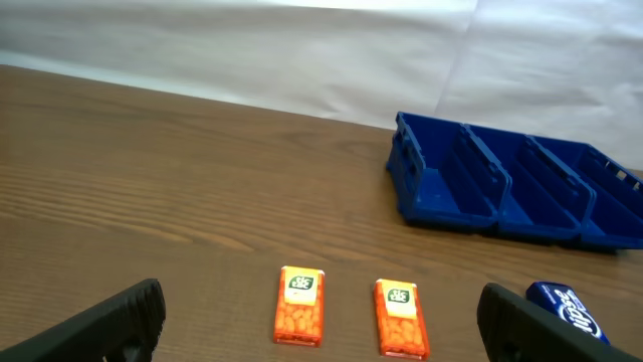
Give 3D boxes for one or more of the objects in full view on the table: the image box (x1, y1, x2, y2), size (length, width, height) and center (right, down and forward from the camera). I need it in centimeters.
orange tic tac box: [273, 265, 325, 347]; [6.1, 3.6, 1.5]; [-1.8, 10.1, 26.4] cm

